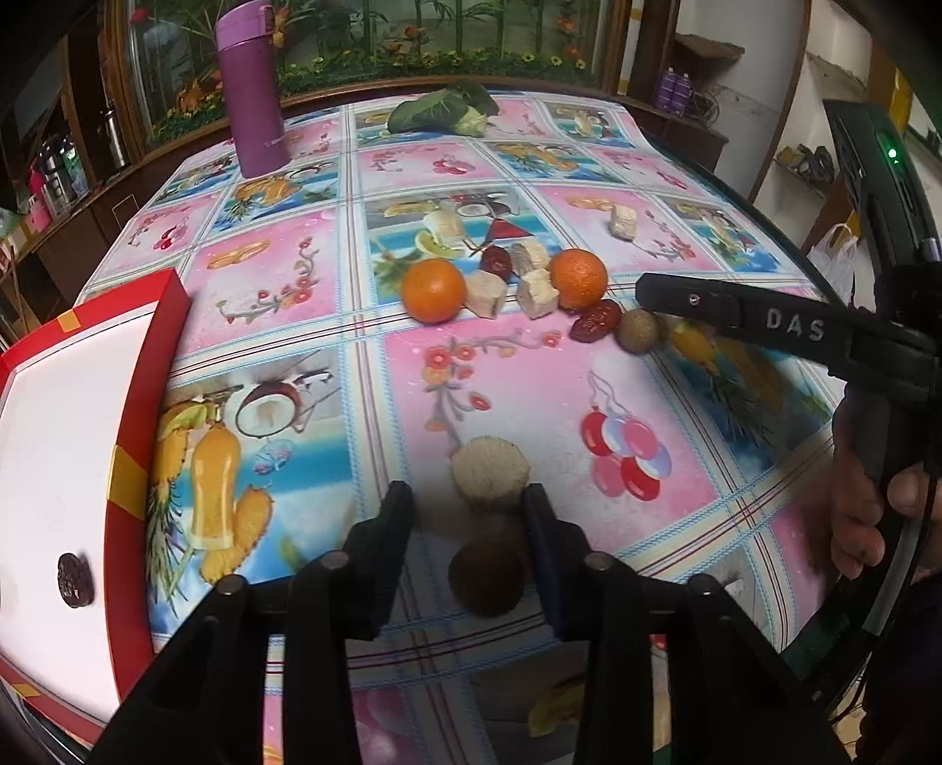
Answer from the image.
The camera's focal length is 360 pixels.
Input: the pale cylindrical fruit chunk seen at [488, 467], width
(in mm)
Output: 27 mm
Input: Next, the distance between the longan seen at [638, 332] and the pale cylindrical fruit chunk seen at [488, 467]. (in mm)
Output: 98 mm
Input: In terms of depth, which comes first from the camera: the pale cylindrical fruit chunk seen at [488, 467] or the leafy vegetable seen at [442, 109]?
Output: The pale cylindrical fruit chunk
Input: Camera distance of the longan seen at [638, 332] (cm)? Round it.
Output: 16 cm
